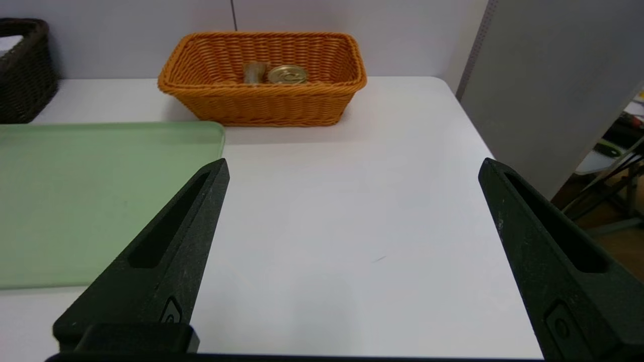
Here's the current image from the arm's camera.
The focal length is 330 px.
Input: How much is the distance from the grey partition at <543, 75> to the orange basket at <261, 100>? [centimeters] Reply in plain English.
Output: From the grey partition at <543, 75> to the orange basket at <261, 100> it is 69 cm.
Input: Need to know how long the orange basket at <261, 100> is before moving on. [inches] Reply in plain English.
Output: The actual length of the orange basket at <261, 100> is close to 11 in.
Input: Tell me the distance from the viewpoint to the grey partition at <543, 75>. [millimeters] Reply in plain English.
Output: The z-distance from the camera to the grey partition at <543, 75> is 765 mm.
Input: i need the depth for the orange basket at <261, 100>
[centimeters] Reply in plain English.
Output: Measured from the camera, the orange basket at <261, 100> is 46 cm away.
